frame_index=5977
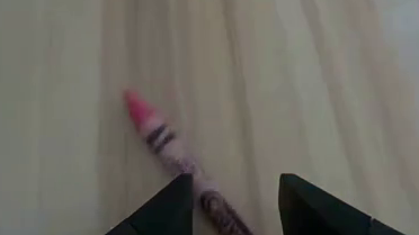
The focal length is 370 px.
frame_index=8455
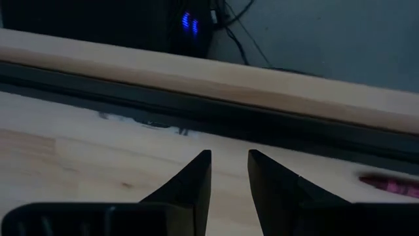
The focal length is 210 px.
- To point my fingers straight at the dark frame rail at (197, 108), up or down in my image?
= up
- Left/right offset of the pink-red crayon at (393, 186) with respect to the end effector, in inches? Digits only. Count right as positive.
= 4
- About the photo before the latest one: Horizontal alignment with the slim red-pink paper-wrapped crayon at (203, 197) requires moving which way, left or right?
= left
